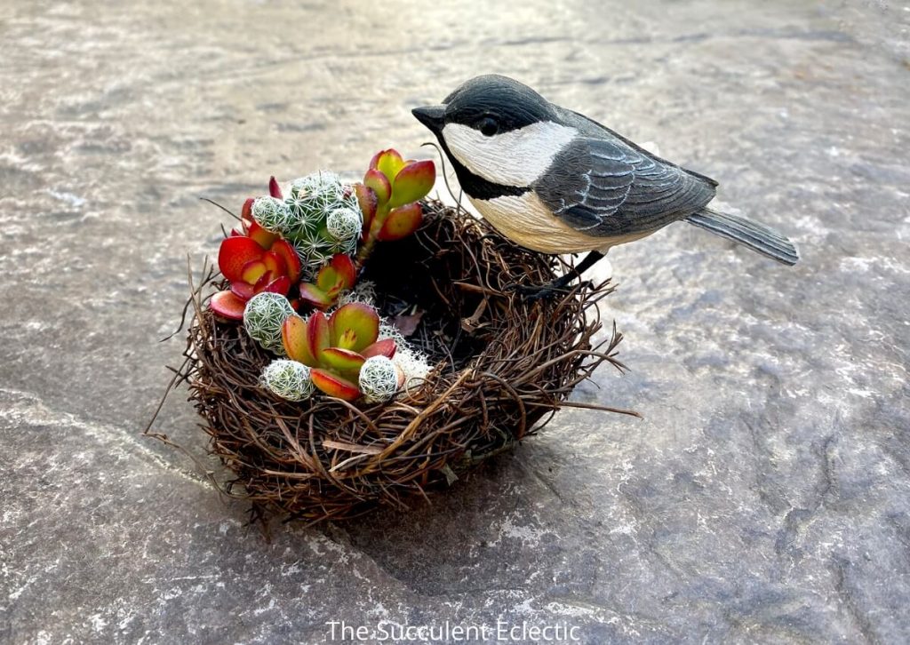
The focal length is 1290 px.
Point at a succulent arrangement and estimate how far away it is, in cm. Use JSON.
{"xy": [323, 280], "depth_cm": 38.6}
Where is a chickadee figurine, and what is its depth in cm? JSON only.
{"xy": [571, 179], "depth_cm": 37.0}
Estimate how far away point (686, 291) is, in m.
0.482
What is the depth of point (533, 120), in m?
0.371
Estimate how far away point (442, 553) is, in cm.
37.5
